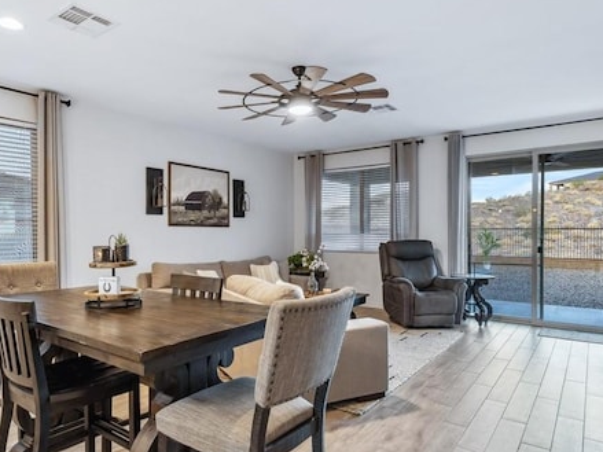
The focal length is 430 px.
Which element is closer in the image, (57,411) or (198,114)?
(57,411)

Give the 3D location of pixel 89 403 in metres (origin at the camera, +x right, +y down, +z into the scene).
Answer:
(-0.92, 0.77, 1.78)

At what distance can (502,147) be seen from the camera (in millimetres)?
5869

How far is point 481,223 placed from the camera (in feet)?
20.0

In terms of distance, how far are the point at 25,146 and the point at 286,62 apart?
2605mm

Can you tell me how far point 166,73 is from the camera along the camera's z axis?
3539 mm

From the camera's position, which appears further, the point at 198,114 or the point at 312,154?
the point at 312,154

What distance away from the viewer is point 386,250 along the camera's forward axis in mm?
5917

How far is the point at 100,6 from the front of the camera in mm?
2436

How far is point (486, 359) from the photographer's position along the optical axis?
418cm

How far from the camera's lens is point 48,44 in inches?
115

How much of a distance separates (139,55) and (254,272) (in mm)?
3253

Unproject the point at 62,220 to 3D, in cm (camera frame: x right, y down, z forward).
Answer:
(-233, -5, 397)

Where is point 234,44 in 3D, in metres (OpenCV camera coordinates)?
(-0.48, -1.29, 3.01)

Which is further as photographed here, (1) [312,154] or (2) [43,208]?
(1) [312,154]

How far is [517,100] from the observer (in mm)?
4603

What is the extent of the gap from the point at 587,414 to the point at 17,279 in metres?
4.00

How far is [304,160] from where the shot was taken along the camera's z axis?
24.0 ft

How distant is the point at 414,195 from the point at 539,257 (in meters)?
1.73

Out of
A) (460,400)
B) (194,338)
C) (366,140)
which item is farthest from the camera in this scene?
(366,140)

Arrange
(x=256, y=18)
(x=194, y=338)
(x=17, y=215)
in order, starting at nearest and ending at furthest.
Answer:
1. (x=194, y=338)
2. (x=256, y=18)
3. (x=17, y=215)

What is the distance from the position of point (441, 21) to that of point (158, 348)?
8.53 ft

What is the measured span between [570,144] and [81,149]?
5.66 m
